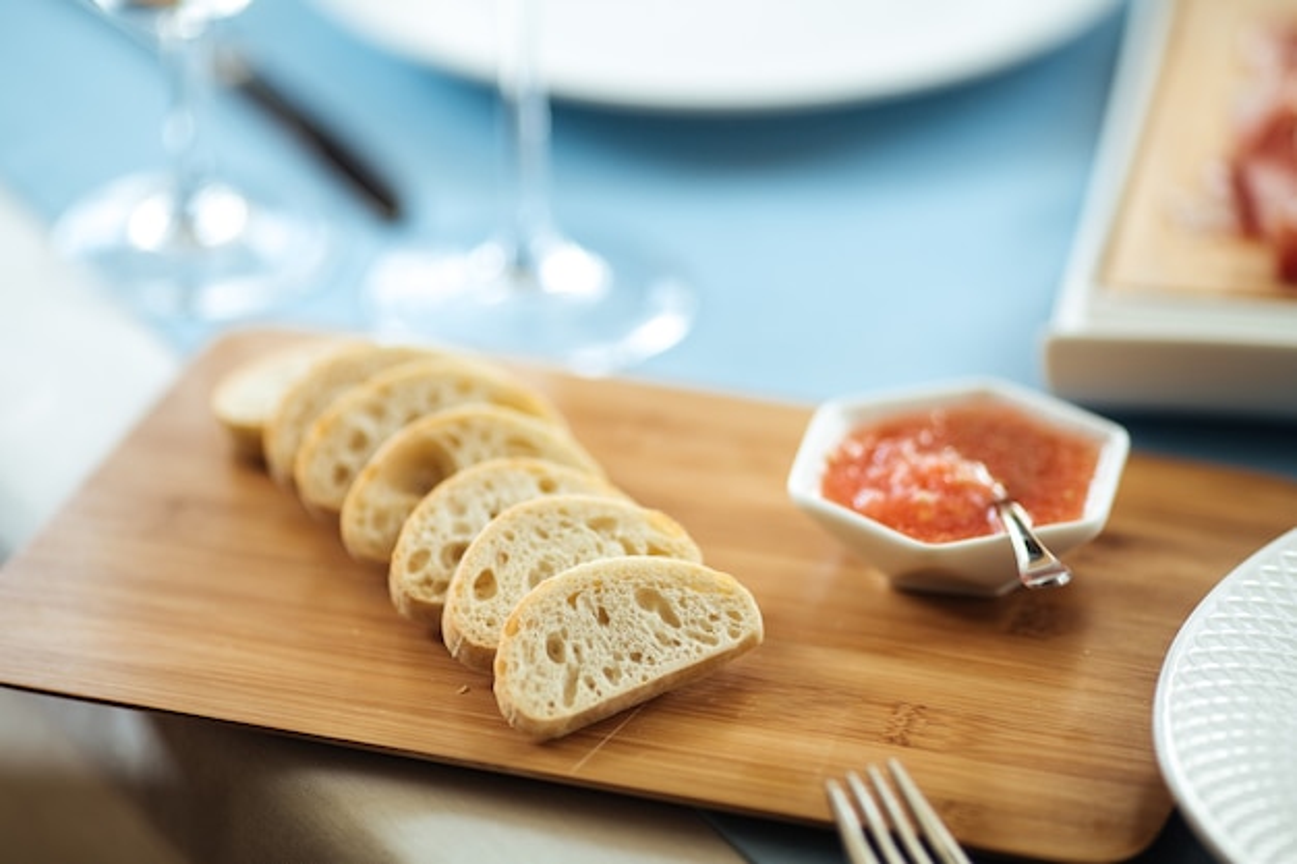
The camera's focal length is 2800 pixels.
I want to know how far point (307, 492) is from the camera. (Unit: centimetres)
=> 75.0cm
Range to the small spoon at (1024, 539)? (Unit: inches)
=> 27.6in
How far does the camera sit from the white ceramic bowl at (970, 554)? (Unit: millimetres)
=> 700mm
